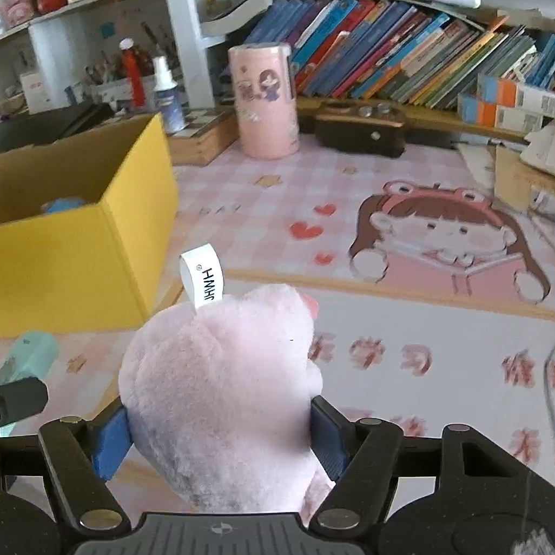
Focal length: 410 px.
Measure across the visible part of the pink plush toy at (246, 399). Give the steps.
Physical span ≈ 5.7 cm
Endpoints: (125, 407), (315, 396)
Span in pixels = √((315 - 125)² + (407 - 396)²) = 190 px
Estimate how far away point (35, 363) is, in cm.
19.3
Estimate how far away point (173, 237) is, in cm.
42.7
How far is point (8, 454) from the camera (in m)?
0.078
